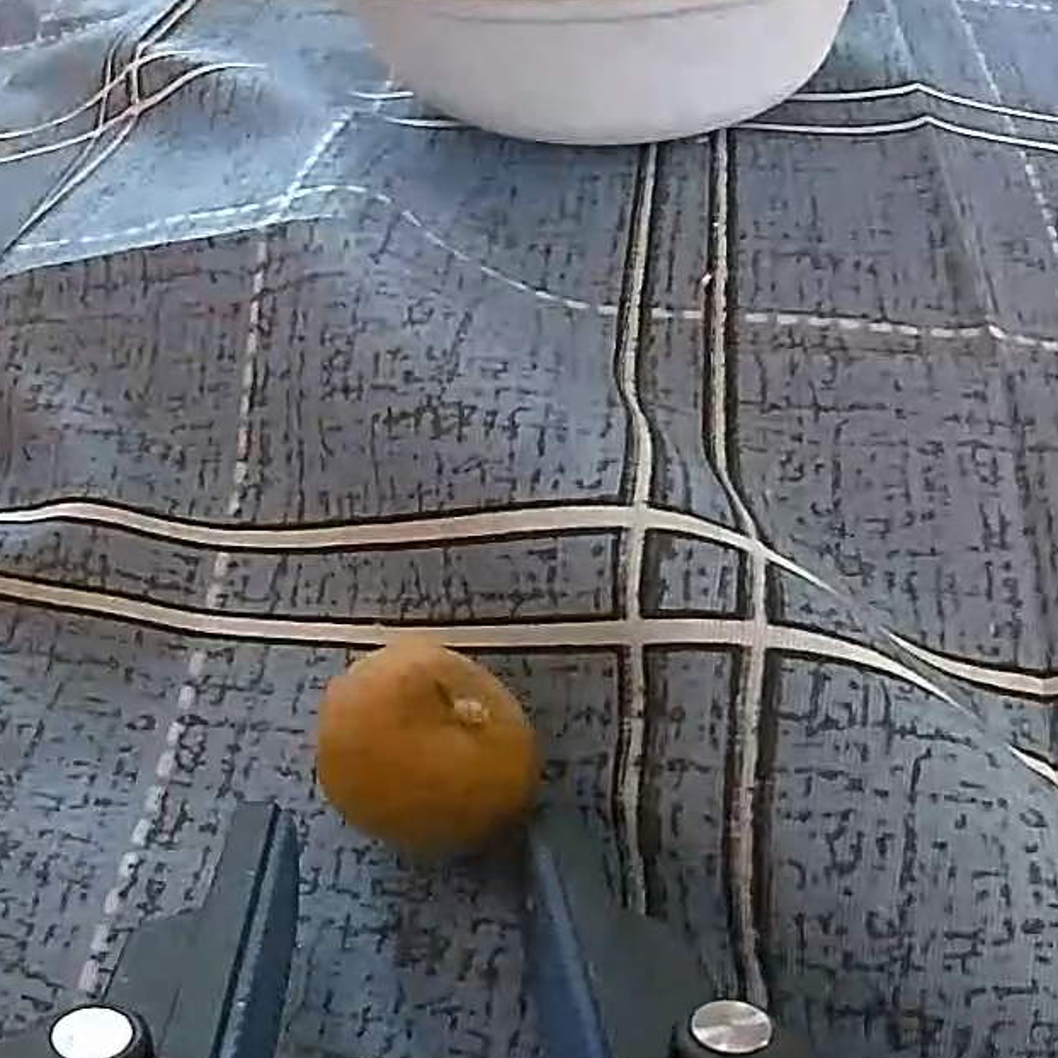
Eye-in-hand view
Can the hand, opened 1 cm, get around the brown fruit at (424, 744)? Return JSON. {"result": false}
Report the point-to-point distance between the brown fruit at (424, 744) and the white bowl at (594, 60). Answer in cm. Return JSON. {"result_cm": 13.9}
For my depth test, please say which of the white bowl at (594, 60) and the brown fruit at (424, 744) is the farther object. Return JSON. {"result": "white bowl"}
